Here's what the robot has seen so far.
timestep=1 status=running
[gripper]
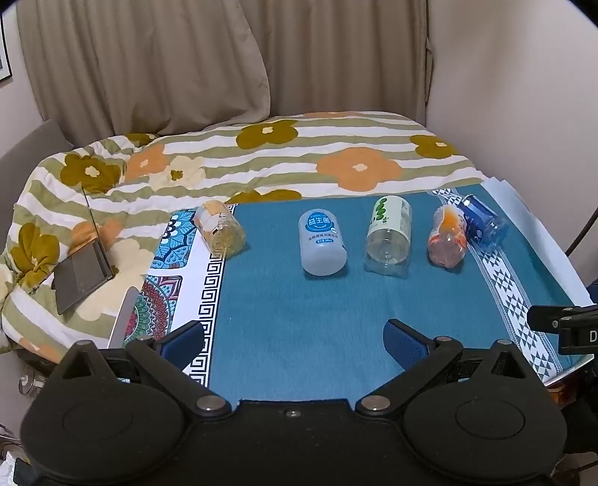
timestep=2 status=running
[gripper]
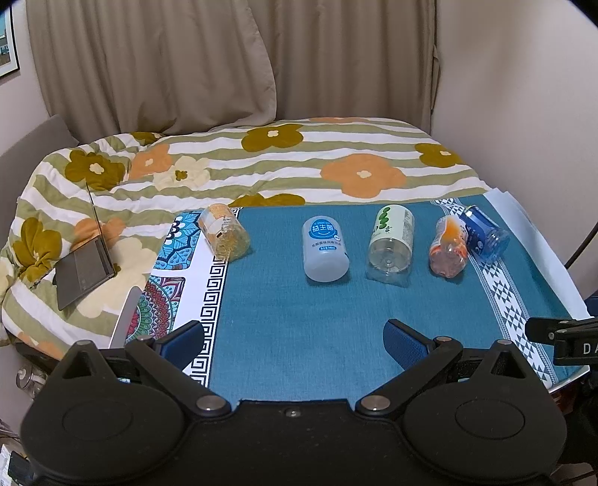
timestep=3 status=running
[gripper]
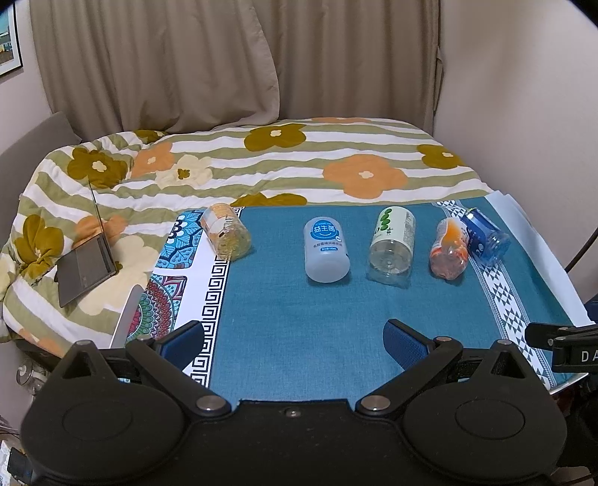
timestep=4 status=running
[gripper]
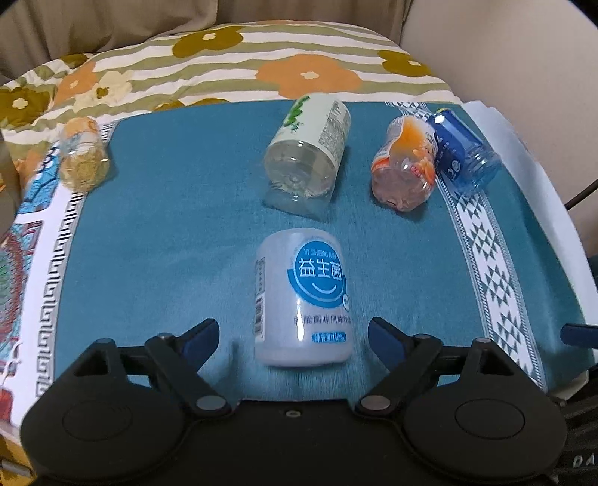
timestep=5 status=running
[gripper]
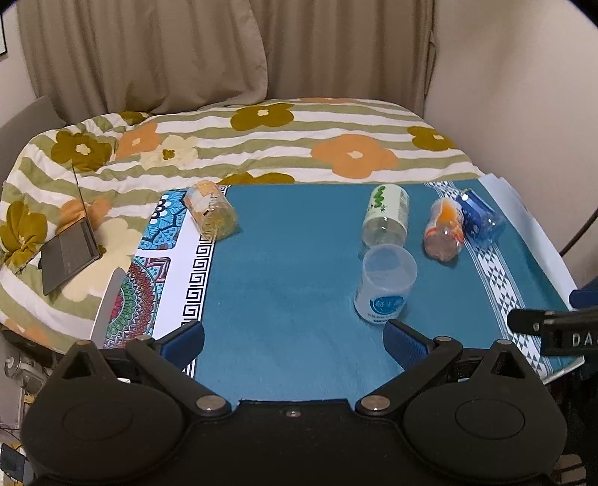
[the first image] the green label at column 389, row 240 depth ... 13.8 inches.
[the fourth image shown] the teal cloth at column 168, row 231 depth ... 9.1 inches.
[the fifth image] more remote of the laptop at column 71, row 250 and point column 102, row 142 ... Point column 102, row 142.
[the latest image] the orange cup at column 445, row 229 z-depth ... 13.2 inches.
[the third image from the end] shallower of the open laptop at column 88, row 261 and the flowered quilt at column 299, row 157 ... The open laptop.
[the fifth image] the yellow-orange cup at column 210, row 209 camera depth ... 14.3 inches.
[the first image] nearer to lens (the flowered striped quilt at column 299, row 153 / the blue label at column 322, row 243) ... The blue label.
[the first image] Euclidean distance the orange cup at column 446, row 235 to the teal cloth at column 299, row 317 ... 9.0 inches.
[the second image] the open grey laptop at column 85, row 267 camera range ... 26.8 inches.
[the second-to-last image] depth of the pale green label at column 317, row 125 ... 8.1 inches.
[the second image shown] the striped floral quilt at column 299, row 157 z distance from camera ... 39.1 inches.
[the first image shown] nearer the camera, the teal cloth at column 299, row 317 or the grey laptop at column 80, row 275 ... The teal cloth.
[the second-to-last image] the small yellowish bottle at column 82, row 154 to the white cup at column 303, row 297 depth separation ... 2.6 inches.
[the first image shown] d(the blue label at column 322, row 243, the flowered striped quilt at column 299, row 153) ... 29.1 inches.
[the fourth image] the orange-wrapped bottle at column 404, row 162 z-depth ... 8.0 inches.
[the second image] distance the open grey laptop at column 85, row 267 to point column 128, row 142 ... 35.5 inches.
